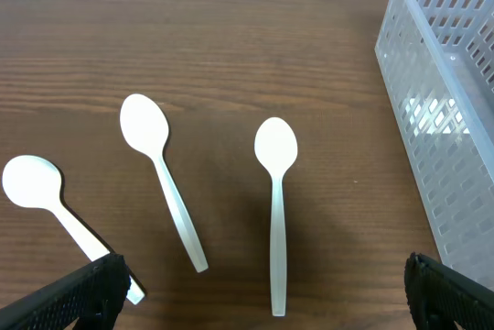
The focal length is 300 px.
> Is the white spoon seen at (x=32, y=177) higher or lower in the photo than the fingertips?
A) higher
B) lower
A) higher
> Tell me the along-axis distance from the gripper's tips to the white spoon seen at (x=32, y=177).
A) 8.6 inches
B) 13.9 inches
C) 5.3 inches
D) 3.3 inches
C) 5.3 inches
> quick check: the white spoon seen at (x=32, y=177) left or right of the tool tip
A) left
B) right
A) left
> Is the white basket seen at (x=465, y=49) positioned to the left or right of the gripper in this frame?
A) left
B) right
B) right
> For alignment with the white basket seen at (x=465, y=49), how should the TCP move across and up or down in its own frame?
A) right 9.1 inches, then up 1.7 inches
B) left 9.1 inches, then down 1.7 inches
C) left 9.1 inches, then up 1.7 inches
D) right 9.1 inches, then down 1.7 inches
A) right 9.1 inches, then up 1.7 inches
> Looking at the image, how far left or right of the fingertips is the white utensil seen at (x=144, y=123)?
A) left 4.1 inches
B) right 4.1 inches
A) left 4.1 inches
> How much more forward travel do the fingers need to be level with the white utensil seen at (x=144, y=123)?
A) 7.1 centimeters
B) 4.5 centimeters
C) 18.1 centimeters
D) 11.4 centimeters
C) 18.1 centimeters
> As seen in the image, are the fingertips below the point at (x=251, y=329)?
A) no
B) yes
A) no
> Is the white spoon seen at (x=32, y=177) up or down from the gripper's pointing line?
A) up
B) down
B) down
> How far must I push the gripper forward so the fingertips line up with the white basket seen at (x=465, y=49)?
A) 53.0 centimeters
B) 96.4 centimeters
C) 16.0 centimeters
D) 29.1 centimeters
D) 29.1 centimeters
